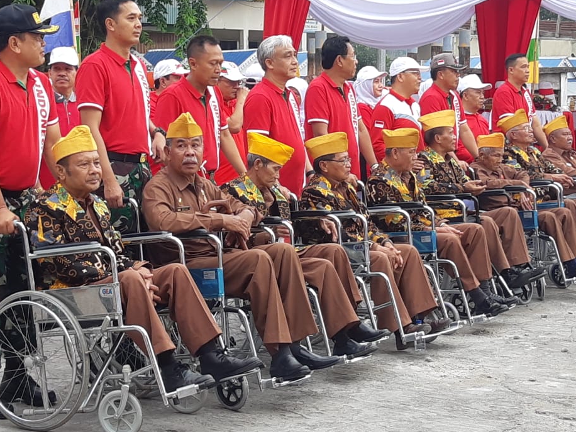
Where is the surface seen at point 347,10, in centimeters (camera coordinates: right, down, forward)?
(57, -196, 987)

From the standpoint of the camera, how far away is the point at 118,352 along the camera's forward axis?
15.9ft

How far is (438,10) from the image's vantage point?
9350 millimetres

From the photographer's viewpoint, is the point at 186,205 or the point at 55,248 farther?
the point at 186,205

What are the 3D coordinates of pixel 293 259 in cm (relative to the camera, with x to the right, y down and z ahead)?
(3, 21, 491)

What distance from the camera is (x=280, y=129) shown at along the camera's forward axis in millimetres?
6283

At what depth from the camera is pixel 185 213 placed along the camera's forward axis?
190 inches

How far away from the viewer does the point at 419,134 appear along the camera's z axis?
670 cm

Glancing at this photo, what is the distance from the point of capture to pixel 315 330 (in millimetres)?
4840

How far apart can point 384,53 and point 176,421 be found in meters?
12.6

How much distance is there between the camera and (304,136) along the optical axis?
6.85m

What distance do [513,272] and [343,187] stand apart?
1723 millimetres

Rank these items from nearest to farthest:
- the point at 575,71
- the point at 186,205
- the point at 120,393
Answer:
the point at 120,393 → the point at 186,205 → the point at 575,71

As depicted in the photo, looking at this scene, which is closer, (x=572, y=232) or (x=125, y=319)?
(x=125, y=319)

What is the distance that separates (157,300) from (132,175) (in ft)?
3.48

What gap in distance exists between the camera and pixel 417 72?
24.7 feet

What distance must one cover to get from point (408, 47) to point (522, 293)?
4.94m

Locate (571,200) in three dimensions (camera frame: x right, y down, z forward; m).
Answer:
(2.18, -0.12, 7.98)

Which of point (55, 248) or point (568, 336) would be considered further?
point (568, 336)

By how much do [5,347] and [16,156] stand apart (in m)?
0.83

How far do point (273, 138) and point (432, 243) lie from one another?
3.76 ft

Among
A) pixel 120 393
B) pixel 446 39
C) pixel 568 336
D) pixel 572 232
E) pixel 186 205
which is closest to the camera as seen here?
pixel 120 393

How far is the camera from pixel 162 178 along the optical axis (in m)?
4.99
